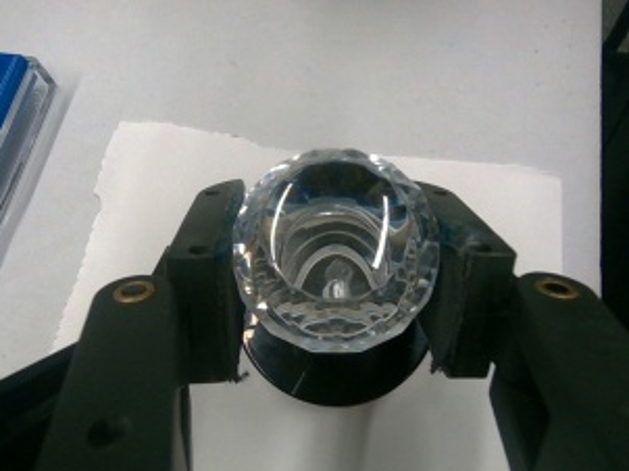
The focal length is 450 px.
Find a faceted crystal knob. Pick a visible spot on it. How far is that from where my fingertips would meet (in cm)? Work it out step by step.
Where the fingertips would meet: at (320, 230), depth: about 10.8 cm
Faceted crystal knob: at (334, 232), depth: about 9.4 cm
Forward = object depth - fingertip depth = 9.4 - 10.8 = -1.4 cm
Right of the fingertips: about 0.2 cm
Down from the fingertips: about 0.1 cm
Total distance = sqrt(forward^2 + right^2 + down^2) = sqrt((-1.4)^2 + 0.2^2 + 0.1^2) = 1.4 cm
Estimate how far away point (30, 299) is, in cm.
14.0
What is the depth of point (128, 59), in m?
0.17
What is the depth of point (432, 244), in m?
0.09
